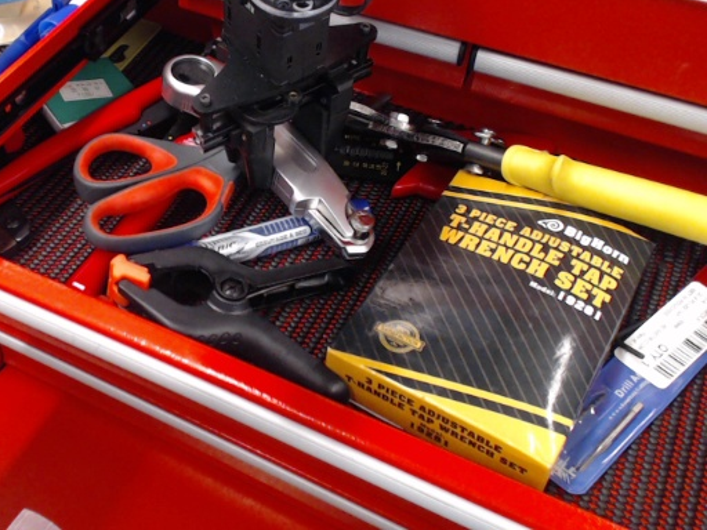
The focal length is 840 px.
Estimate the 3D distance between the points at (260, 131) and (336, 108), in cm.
4.6
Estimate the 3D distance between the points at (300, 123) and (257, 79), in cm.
7.0
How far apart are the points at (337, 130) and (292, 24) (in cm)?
9.6
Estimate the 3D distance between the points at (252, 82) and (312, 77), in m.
0.03
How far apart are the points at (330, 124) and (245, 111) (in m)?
0.06
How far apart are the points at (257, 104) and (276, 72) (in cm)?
3.0
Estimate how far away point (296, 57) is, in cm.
37.0
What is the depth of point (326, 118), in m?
0.42
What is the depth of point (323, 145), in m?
0.43
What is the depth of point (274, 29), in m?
0.36
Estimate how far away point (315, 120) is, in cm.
43.1
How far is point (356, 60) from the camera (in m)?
0.42
